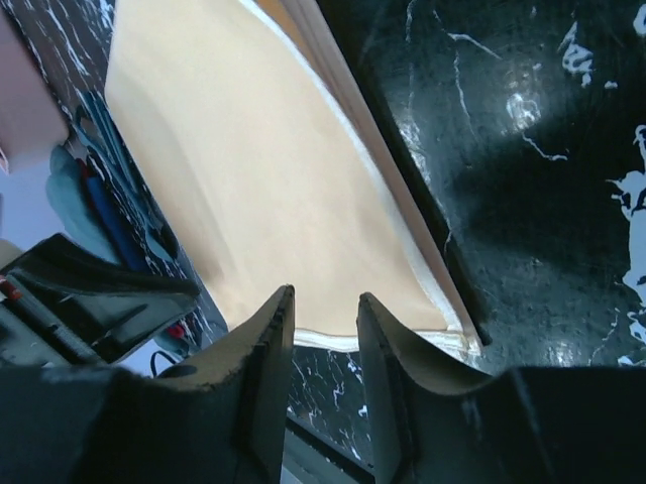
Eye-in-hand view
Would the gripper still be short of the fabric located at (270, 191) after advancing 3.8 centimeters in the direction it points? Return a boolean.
True
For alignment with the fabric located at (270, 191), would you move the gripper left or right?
Confirmed: left.
